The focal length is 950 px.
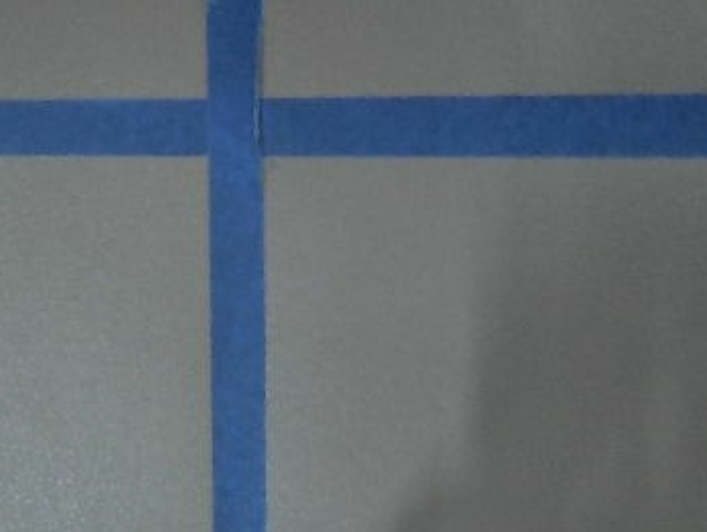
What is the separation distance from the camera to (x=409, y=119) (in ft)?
0.518

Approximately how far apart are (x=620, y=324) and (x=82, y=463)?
9.9 cm

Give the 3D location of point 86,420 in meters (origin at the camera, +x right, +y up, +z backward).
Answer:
(-0.049, -0.028, -0.174)

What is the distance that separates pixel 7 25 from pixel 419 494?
110mm

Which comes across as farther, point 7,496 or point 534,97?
point 7,496

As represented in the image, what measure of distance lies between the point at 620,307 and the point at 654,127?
1.16 inches

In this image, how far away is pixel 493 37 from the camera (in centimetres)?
15.4

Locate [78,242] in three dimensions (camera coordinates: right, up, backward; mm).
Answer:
(-50, 4, -170)

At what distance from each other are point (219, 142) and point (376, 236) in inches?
1.25

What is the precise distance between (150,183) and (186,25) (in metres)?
0.028

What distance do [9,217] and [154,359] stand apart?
0.122ft

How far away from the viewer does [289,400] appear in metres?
0.167

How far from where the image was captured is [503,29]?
6.06 inches

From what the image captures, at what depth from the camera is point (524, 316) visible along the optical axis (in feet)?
0.523

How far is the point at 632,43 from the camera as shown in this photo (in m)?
0.151

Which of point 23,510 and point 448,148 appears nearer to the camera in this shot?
point 448,148

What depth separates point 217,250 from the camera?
166 millimetres

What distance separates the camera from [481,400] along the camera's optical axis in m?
0.162

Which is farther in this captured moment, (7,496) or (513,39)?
(7,496)

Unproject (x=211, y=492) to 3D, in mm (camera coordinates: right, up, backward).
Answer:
(-26, -41, -172)

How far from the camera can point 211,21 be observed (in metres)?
0.161
